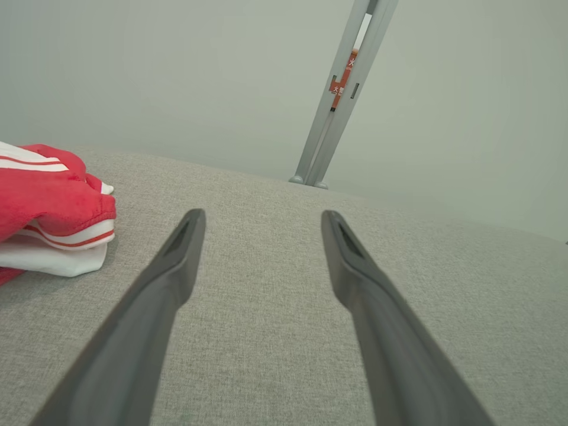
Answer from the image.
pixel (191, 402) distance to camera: 172 millimetres
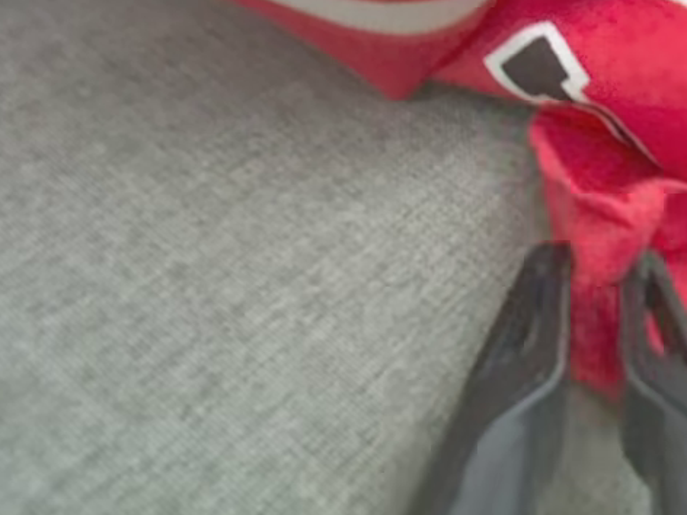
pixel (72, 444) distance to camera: 94 millimetres
